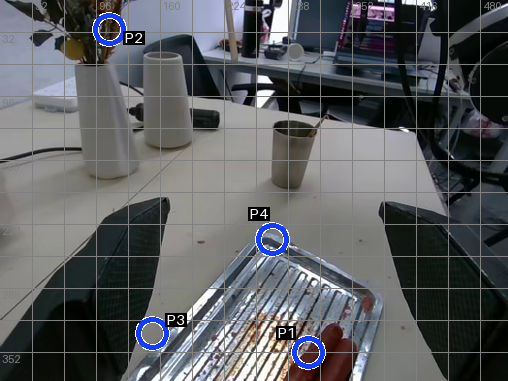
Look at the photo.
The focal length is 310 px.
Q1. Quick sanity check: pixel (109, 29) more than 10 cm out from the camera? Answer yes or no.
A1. yes

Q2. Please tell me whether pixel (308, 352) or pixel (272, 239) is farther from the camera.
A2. pixel (272, 239)

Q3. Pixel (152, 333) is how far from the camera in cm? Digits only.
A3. 25.1

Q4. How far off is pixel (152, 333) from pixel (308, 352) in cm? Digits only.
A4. 12.5

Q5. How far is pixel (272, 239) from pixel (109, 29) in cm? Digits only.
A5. 31.0

